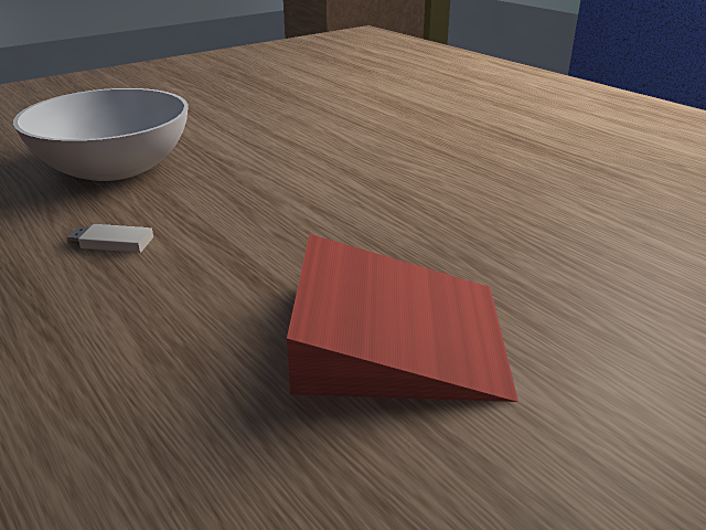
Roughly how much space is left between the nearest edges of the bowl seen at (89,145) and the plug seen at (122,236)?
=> 58 millimeters
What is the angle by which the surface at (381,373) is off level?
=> 90 degrees
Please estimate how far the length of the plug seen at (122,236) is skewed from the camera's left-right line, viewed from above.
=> 8 degrees
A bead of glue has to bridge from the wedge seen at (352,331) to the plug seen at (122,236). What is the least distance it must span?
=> 109 millimeters
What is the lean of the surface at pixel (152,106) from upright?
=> 22 degrees
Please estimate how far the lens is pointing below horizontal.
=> 31 degrees
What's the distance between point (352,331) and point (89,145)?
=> 253 millimeters
